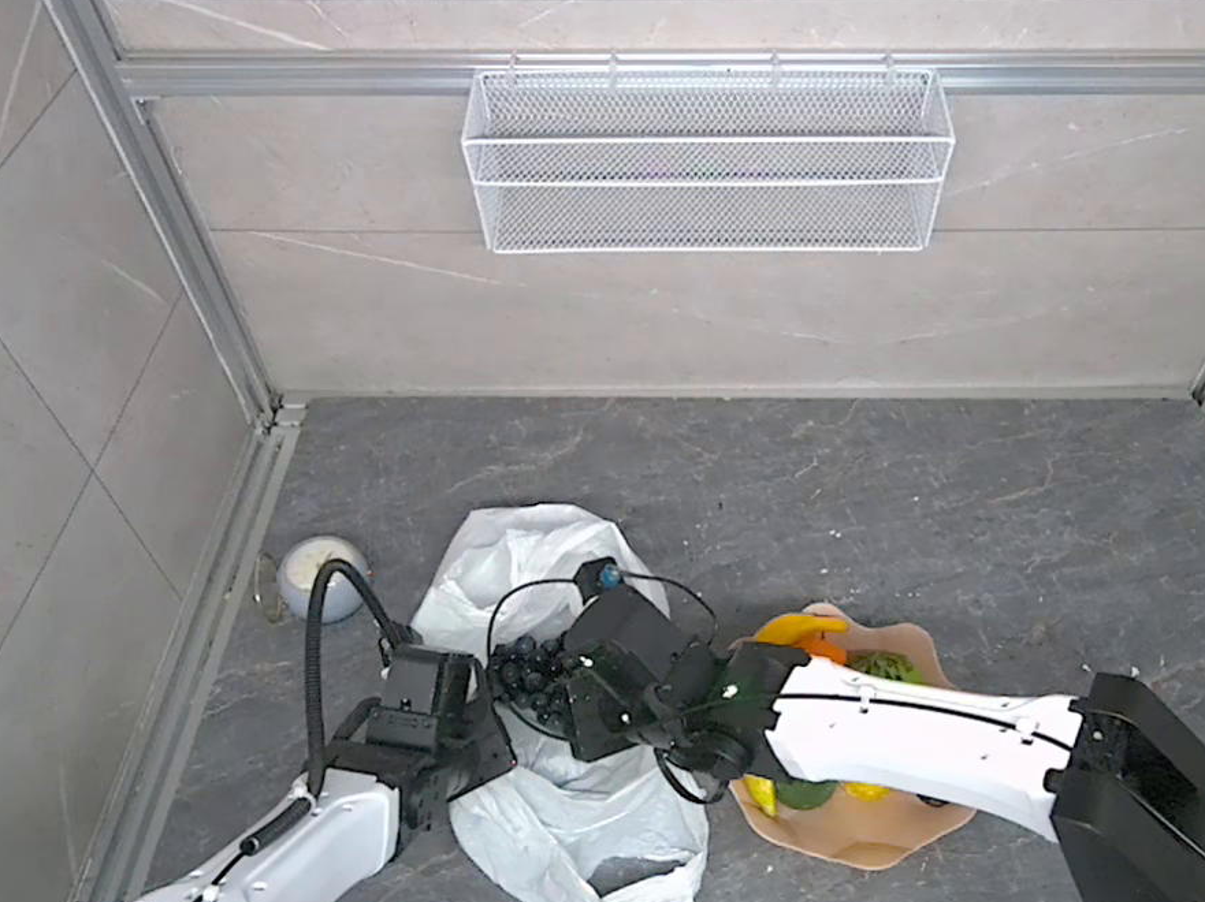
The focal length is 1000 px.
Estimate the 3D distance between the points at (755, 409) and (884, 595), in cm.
30.0
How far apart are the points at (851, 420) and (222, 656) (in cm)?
74.1
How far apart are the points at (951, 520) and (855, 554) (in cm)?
12.3
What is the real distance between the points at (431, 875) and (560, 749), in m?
0.151
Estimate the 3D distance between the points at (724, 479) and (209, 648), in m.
0.578
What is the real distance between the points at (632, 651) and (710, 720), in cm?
6.7
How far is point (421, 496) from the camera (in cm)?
113.9
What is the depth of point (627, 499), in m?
1.134
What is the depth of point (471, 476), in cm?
115.5
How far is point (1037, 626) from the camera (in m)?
1.029
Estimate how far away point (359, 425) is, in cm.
120.6
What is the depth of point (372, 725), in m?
0.707
